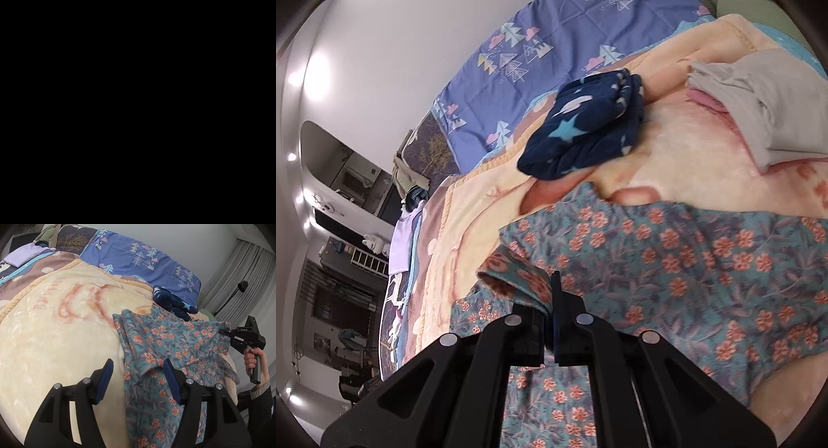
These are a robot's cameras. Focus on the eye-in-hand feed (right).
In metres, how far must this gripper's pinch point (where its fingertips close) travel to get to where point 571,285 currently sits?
0.133

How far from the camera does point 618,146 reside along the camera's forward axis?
0.274 metres

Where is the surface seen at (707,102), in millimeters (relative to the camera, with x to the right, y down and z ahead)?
(247, -188, 219)

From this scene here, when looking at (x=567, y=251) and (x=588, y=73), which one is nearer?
(x=567, y=251)

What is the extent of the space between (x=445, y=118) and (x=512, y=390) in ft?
4.100

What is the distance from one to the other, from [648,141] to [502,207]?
1.018ft

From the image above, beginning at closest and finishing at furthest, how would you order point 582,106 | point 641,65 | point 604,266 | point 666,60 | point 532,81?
point 604,266 < point 582,106 < point 666,60 < point 641,65 < point 532,81

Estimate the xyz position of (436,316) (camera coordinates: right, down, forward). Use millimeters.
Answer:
(-293, 243, 456)

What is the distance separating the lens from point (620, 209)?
9.54 inches

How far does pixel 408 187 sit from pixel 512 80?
1.148 meters

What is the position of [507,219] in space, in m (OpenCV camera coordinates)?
(-0.081, -0.007, 0.406)

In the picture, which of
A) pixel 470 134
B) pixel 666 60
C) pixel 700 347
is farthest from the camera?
pixel 470 134

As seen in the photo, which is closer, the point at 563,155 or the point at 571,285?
the point at 571,285

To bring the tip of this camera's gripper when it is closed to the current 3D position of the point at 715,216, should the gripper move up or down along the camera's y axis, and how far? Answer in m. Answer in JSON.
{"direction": "up", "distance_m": 0.043}

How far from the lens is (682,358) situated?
5.1 centimetres

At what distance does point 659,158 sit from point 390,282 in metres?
1.250

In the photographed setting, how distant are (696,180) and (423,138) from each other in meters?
1.416

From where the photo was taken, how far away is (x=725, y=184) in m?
0.169

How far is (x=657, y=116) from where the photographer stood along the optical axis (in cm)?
29.4

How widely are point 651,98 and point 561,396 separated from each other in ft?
1.739

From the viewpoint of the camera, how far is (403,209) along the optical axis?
52.35 inches

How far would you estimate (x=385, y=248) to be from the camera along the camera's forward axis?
2623 millimetres

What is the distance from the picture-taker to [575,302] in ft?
0.313

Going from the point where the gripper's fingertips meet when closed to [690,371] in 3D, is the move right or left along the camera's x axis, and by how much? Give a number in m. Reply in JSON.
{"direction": "right", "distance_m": 0.045}

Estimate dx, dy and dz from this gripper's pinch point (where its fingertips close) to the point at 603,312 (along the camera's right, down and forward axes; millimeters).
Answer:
(58, 61, 81)

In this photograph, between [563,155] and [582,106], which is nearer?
[582,106]

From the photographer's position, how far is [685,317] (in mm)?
148
